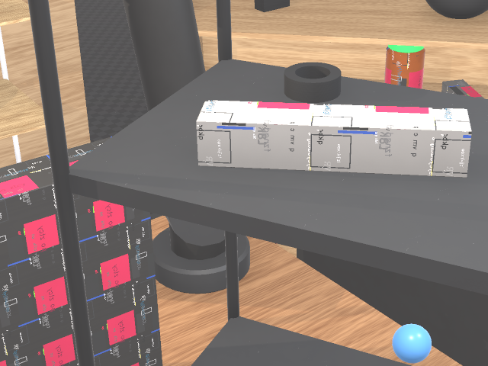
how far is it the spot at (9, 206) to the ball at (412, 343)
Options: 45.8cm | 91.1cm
45.8cm
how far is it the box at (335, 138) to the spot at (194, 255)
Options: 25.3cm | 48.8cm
48.8cm
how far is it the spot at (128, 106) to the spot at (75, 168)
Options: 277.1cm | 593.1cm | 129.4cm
277.1cm
